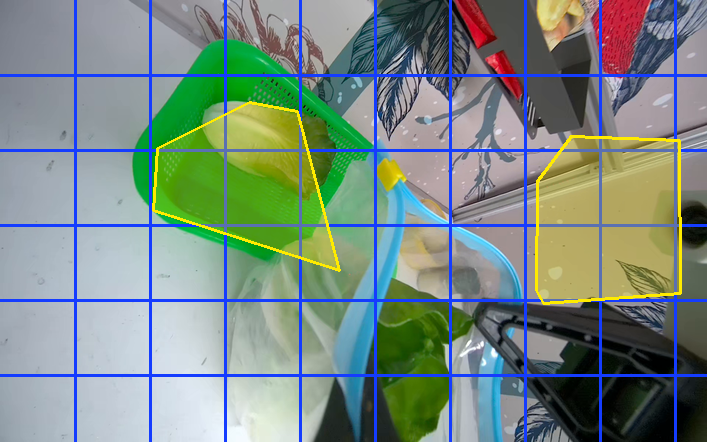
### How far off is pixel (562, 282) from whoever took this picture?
25.4 inches

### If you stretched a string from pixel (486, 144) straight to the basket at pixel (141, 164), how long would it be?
28.1 inches

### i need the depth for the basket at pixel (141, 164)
9.0 inches

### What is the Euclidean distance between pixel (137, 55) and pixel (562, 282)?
38.2 inches

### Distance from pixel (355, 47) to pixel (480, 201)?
26.7 inches

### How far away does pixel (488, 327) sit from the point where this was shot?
5.5 inches

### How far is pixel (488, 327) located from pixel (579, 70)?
17.6 inches

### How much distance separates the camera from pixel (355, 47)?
17.9 inches

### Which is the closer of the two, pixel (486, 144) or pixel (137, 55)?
pixel (137, 55)

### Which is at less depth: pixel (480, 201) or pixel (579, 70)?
pixel (579, 70)

